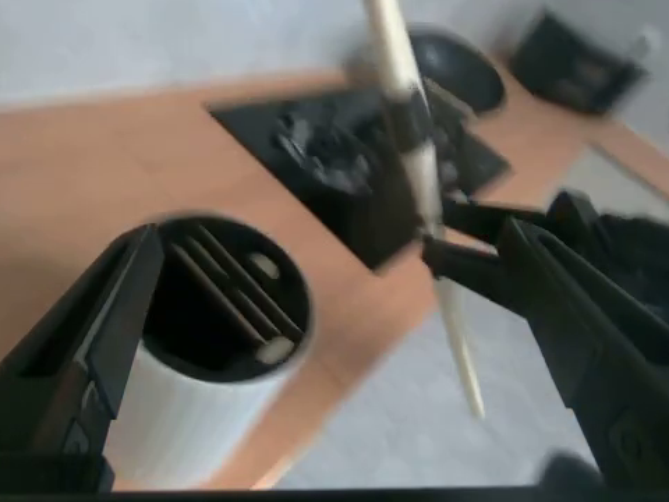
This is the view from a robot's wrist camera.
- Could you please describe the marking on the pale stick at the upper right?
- A dark band
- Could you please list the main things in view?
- White container, sticks, cooktop, pan, counter, gripper
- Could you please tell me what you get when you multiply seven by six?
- Seven multiplied by six is forty-two.
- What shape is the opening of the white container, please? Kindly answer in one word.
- Round
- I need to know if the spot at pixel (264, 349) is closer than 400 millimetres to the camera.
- Yes.
